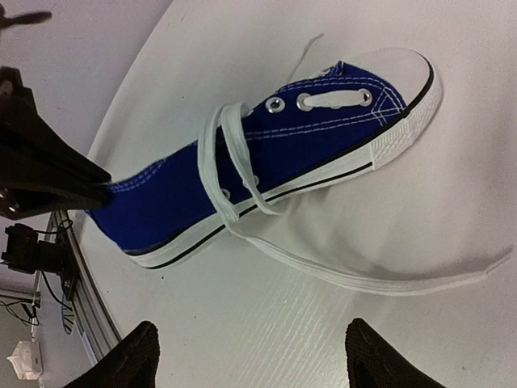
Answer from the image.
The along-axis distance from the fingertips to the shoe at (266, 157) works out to 2.9 in.
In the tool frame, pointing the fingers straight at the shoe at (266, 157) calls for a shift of 0.2 in to the right and 1.7 in up.
